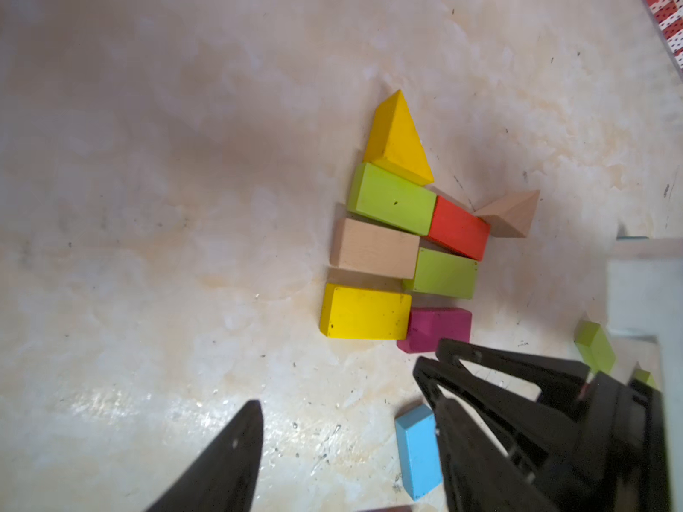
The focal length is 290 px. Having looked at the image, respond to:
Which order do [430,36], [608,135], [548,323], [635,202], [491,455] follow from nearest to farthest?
[491,455]
[430,36]
[548,323]
[608,135]
[635,202]

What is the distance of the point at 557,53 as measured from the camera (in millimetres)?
274

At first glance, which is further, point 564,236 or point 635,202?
point 635,202

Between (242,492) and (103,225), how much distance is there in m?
0.128

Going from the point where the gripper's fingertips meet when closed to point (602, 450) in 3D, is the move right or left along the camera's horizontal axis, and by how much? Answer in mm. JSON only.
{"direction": "right", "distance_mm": 104}

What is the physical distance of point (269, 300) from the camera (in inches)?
6.89

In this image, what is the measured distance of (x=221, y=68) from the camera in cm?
15.6

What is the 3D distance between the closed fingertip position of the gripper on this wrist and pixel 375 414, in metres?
0.132

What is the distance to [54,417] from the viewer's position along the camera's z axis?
0.138m

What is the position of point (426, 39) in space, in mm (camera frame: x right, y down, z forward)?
(63, -150, 210)

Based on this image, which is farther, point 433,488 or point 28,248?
point 433,488

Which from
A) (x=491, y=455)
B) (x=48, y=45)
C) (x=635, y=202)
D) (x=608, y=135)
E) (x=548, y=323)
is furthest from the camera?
(x=635, y=202)

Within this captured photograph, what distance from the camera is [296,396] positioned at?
186 millimetres

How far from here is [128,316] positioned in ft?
0.481

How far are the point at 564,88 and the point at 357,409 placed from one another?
1.128 ft

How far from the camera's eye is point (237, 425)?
0.082 meters

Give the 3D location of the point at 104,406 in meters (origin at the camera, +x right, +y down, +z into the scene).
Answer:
(-0.116, 0.069, 0.145)

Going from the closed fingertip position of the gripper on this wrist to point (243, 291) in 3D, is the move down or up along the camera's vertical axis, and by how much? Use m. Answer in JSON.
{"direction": "up", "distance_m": 0.031}

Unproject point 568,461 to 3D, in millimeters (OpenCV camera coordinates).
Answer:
(89, 75, 110)

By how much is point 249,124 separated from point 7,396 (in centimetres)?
16.2

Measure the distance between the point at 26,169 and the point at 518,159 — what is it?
0.330 metres

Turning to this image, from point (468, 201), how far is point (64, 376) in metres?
0.272

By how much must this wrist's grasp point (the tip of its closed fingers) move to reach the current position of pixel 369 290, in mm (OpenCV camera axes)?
(16, -29, 91)

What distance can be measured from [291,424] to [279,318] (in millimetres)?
66

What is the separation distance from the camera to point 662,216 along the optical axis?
38.8 cm

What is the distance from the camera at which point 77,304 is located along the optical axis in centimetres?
13.8
